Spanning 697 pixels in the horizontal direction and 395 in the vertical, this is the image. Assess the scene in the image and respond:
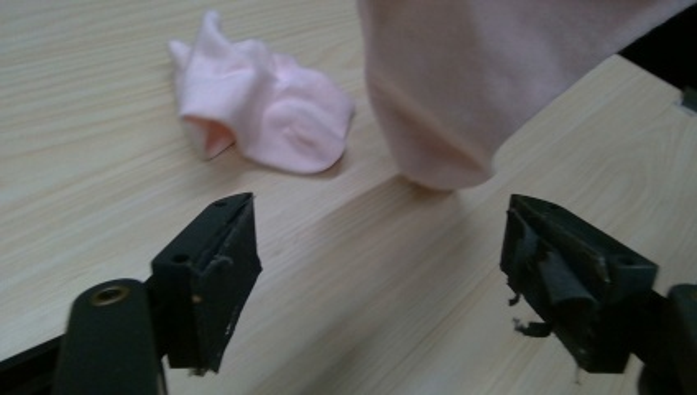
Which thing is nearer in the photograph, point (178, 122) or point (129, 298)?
point (129, 298)

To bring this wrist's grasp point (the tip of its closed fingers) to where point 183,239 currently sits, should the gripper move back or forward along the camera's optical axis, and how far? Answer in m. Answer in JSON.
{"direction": "back", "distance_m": 0.039}

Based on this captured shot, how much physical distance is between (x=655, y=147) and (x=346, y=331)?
11.66 inches

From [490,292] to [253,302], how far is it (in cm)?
10.8

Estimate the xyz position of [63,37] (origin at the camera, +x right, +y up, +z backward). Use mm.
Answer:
(-173, 97, -214)

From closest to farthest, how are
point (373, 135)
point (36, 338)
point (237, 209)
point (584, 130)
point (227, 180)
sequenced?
point (237, 209), point (36, 338), point (227, 180), point (373, 135), point (584, 130)

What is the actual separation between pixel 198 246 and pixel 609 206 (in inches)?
9.77

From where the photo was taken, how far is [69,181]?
158 mm

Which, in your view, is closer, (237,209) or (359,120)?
(237,209)

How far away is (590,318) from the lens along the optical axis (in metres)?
0.068

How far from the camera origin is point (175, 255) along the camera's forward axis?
6.8 cm

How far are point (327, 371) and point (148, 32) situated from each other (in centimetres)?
23.7

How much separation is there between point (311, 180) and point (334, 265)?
0.165 ft

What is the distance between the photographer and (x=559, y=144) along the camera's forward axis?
0.257 metres

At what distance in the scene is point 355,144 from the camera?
211mm

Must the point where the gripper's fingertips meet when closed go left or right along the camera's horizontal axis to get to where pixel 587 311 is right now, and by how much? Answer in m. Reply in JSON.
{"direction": "right", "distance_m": 0.037}

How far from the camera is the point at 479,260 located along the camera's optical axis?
178 millimetres

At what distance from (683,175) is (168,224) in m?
0.348

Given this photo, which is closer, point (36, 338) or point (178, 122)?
point (36, 338)

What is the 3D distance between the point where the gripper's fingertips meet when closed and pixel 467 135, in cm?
5.6

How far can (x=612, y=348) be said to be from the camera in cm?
6.9

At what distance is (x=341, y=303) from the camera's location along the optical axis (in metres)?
0.150

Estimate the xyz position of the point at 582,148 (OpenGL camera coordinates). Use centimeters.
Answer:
(17.1, 3.6, -25.9)

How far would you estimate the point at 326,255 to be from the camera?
0.532 ft

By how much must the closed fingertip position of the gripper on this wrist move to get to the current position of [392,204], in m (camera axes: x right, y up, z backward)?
(0.013, 0.004, -0.075)

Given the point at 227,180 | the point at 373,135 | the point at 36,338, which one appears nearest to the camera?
the point at 36,338

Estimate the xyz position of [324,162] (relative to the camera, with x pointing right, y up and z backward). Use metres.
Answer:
(-0.013, 0.019, -0.193)
